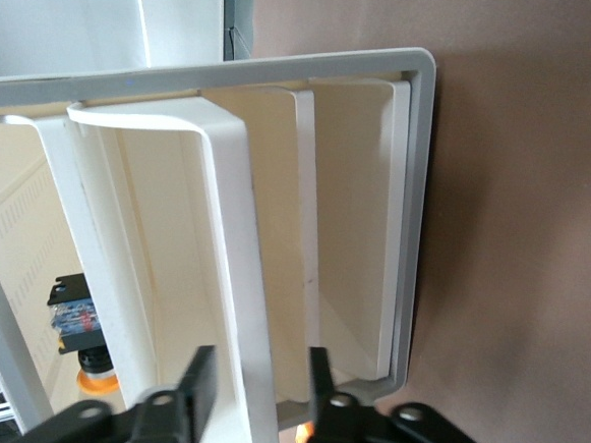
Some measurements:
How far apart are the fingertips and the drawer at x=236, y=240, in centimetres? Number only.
7.0

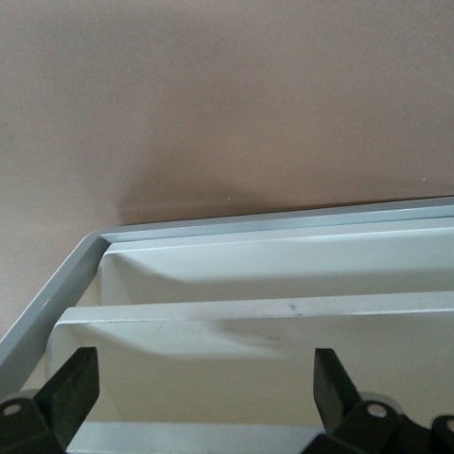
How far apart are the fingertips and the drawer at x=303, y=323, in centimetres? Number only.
5.1

